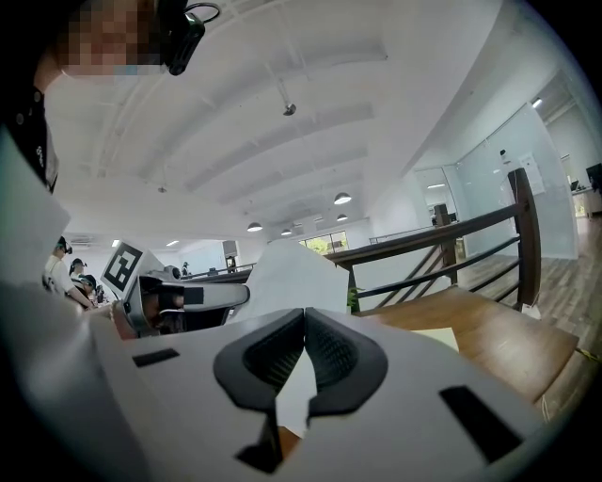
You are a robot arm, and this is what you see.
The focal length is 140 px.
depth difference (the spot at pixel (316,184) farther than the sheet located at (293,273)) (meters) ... 4.5
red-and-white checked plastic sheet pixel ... Not in the image.
